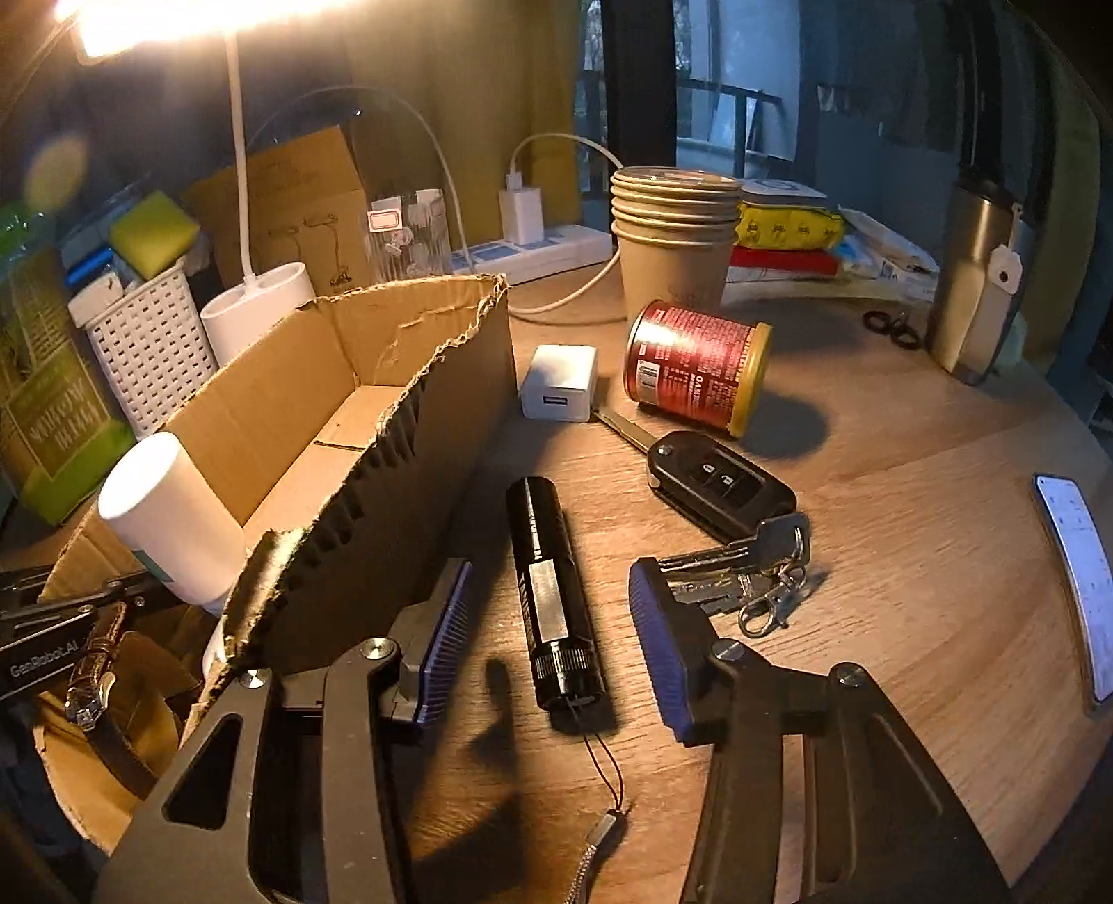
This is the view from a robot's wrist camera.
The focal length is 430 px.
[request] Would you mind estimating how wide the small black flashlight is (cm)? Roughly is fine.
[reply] 2 cm
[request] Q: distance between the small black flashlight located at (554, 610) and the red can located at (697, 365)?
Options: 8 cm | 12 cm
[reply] 12 cm
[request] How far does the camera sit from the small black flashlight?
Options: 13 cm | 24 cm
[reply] 13 cm
